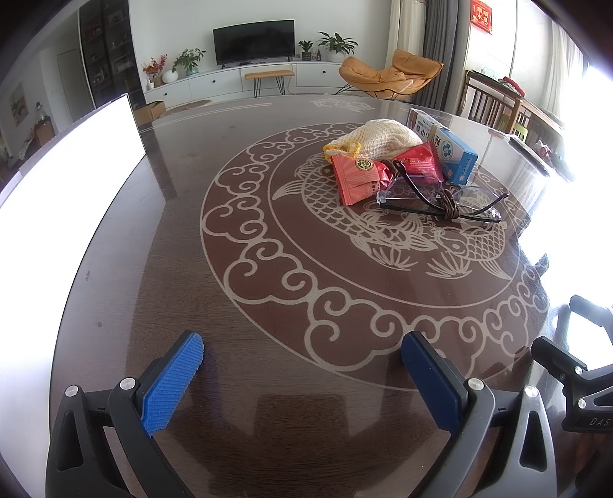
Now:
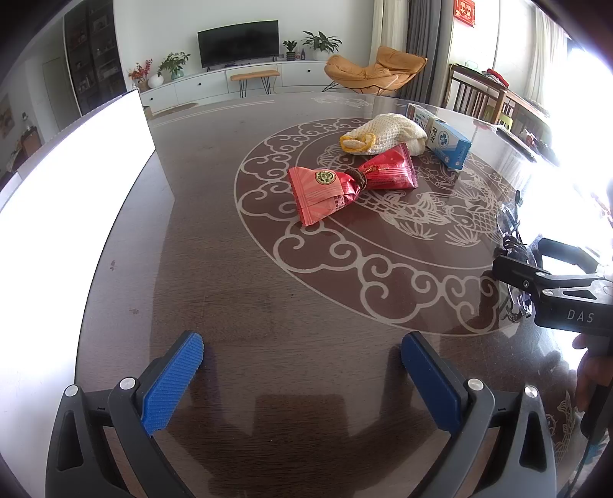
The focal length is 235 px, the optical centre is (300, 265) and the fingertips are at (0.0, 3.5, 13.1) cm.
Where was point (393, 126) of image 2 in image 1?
[382, 133]
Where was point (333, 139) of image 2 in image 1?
[319, 147]
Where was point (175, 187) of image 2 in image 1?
[152, 197]
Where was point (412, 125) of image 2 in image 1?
[406, 132]
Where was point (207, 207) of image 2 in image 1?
[174, 223]
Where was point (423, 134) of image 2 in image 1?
[417, 142]
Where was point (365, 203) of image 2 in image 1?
[336, 224]
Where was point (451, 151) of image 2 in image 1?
[454, 164]
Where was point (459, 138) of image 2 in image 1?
[464, 149]
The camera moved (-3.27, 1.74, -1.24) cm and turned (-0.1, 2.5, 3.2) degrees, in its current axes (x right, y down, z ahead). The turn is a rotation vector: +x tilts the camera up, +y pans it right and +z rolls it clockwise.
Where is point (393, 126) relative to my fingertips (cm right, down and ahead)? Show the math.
Match in image 1: (382, 133)
Lens distortion: too large to triangulate
Depth ≈ 18.7 cm
Right of the camera ≈ 9.1 cm
Down from the camera ≈ -13.6 cm
Offset = (right, down, depth) - fingertips = (9.1, -13.6, 18.7) - (0.0, 3.5, 13.1) = (9.1, -17.1, 5.6) cm
Between the fingers? no
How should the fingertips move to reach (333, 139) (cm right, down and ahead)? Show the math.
Match in image 1: (319, 147)
Lens distortion: too large to triangulate
Depth ≈ 23.6 cm
Right of the camera ≈ 3.8 cm
Down from the camera ≈ -14.3 cm
Offset = (right, down, depth) - fingertips = (3.8, -14.3, 23.6) - (0.0, 3.5, 13.1) = (3.8, -17.8, 10.5) cm
Between the fingers? no
